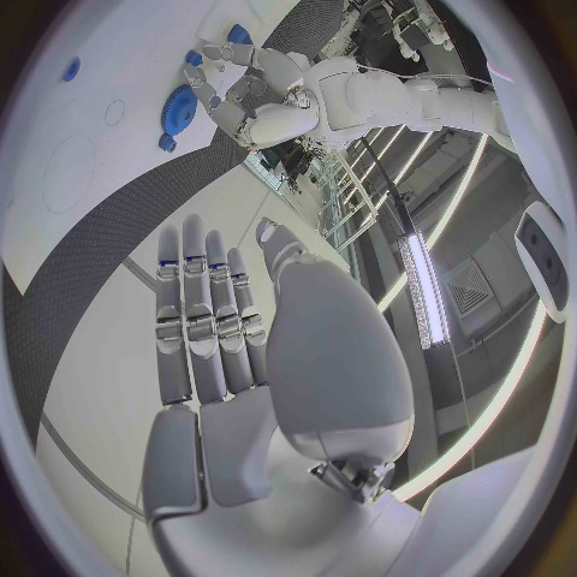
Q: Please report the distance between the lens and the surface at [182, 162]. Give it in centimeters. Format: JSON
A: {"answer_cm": 24}
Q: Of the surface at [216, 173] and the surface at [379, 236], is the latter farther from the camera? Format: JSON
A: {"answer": true}
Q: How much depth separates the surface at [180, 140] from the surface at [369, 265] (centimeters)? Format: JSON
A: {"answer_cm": 209}
